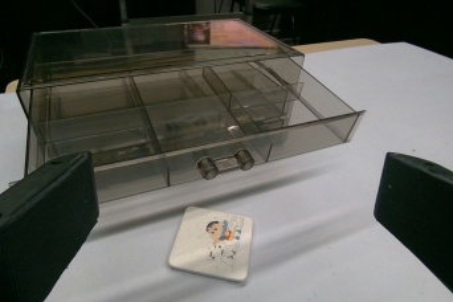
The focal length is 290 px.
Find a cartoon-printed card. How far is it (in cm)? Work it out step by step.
Pixel: (209, 253)
Opposite edges: (176, 236), (249, 250)
Apparent size = √((249 - 176)² + (250 - 236)²) = 74 px
Actual size ≈ 5.8 cm
Distance from the camera = focal length × actual size / apparent size = 290 × 5.8 / 74 = 22.7 cm
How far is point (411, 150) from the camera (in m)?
0.33
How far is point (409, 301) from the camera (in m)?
0.20
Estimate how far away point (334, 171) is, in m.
0.30
